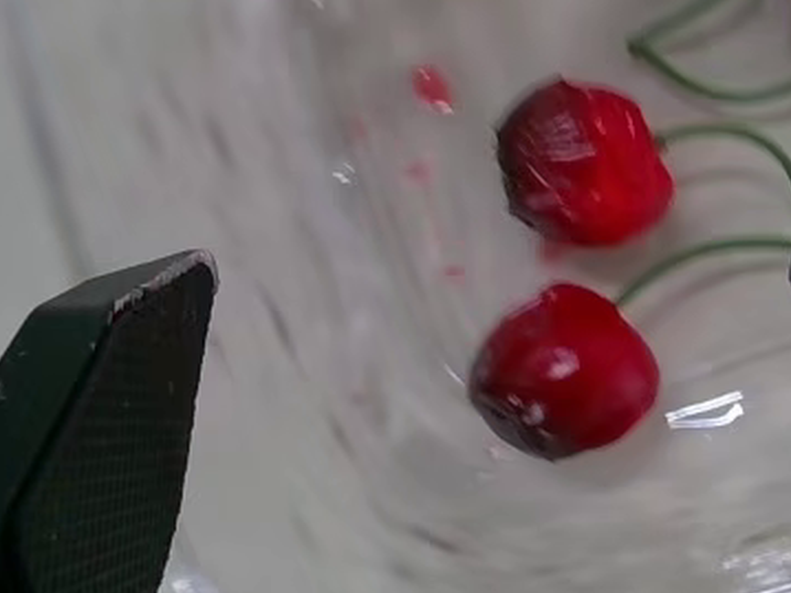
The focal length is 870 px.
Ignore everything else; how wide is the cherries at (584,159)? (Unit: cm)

2.9cm

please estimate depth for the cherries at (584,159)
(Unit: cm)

15.3cm

